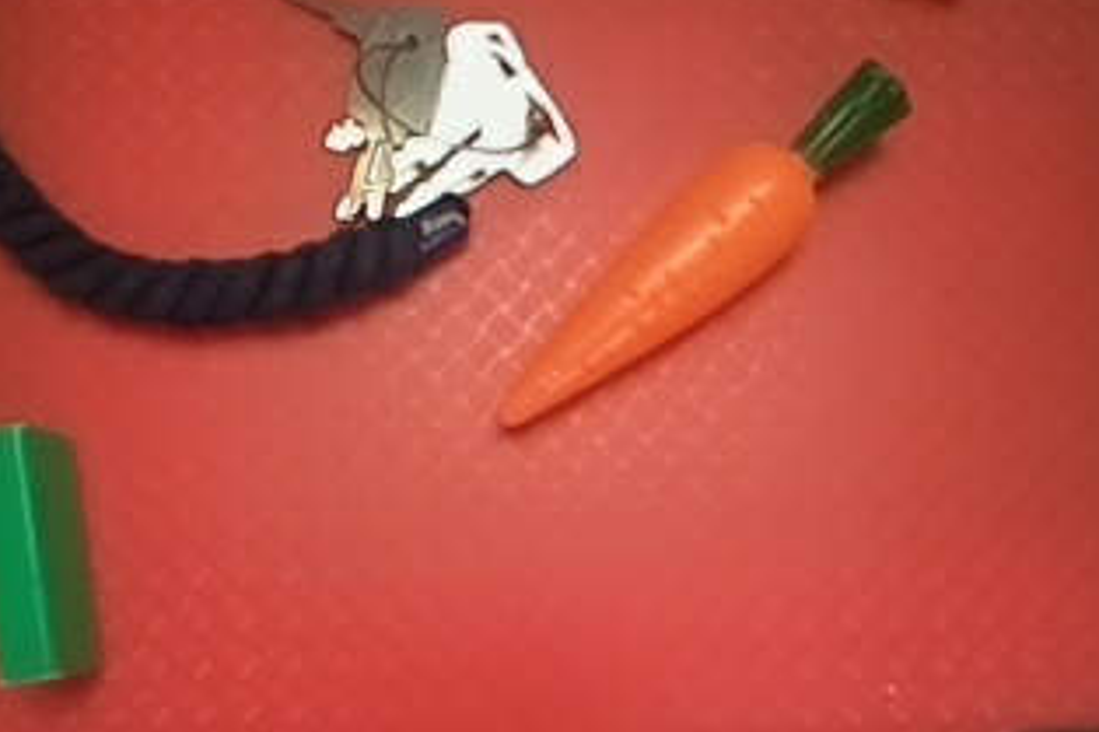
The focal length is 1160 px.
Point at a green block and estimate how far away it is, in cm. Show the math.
Position in the image: (29, 555)
Edges: (16, 424), (48, 681)
Size in pixels = √((48 - 16)² + (681 - 424)²) = 259 px
Actual size ≈ 6.1 cm
Depth = focal length · actual size / size in pixels = 1160 · 6.1 / 259 = 27.3 cm
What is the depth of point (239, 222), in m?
0.297
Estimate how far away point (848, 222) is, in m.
0.298
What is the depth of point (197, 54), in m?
0.300
